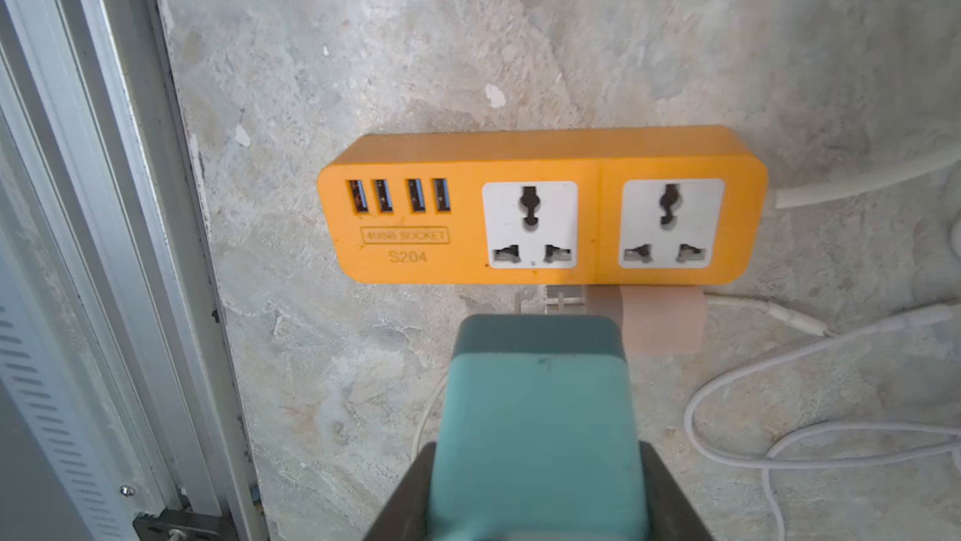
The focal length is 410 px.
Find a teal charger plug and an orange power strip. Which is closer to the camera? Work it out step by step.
Teal charger plug: pixel (536, 492), depth ≈ 7.3 cm
Orange power strip: pixel (639, 205), depth ≈ 14.7 cm
Depths: 7.3 < 14.7
Closer: teal charger plug
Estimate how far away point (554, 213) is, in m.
0.149
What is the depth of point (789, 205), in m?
0.176
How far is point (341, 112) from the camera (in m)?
0.171
